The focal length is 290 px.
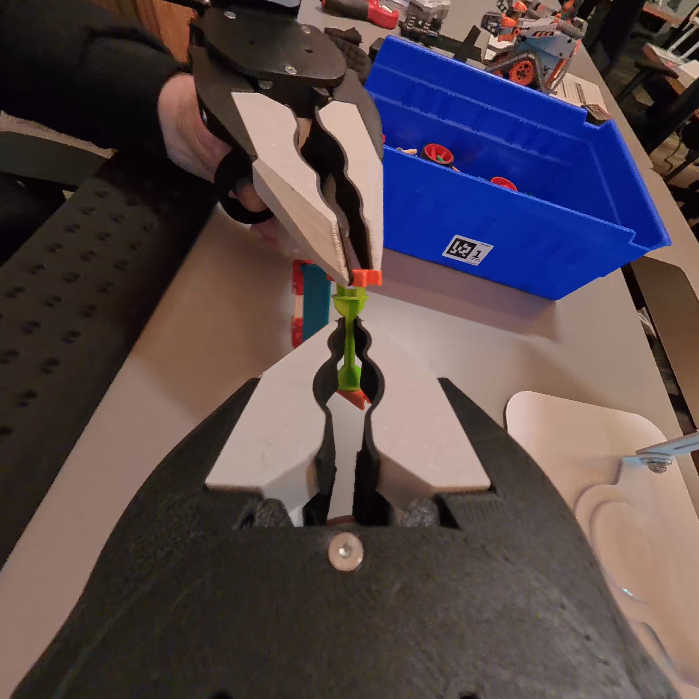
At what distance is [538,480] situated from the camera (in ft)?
0.214

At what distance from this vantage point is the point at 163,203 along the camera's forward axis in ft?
0.849

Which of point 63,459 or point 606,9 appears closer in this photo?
point 63,459

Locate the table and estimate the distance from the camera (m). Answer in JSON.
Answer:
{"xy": [473, 359], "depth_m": 0.277}

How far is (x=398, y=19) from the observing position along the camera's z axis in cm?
60.2

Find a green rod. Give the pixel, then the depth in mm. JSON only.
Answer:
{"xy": [350, 351], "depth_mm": 136}

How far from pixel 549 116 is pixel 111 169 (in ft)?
1.538

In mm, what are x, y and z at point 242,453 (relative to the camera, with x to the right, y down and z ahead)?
(-25, 25, 70)

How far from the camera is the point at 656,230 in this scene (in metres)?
0.256

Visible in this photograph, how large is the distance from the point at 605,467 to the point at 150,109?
0.458 m

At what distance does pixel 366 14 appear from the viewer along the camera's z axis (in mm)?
591

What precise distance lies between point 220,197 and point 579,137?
43.7 centimetres

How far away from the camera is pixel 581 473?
0.243 meters

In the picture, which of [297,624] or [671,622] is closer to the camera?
[297,624]

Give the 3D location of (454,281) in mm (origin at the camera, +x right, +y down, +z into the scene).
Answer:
(114, -74, 318)

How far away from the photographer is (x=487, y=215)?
0.834 feet

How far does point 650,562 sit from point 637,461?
7.5 cm

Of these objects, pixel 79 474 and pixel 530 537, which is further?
pixel 79 474

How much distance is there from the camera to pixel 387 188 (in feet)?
0.828
